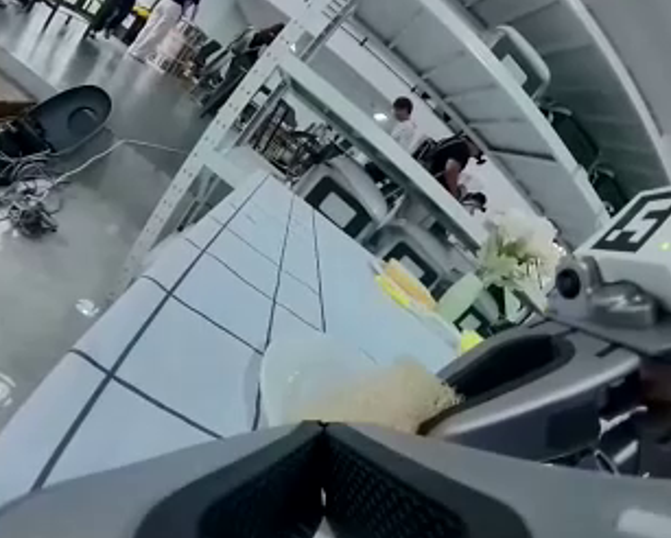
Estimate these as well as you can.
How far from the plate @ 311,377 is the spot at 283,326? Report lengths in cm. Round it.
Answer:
Around 5 cm.
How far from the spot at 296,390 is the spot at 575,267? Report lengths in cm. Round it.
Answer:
Around 17 cm.
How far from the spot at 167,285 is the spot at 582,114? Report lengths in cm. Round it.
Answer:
Around 190 cm.
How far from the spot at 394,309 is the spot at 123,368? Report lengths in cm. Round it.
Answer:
Around 42 cm.
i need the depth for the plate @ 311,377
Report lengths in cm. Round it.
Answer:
About 20 cm.
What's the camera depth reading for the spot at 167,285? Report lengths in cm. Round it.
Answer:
Estimated at 17 cm.
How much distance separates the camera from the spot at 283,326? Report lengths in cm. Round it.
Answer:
Maybe 24 cm.
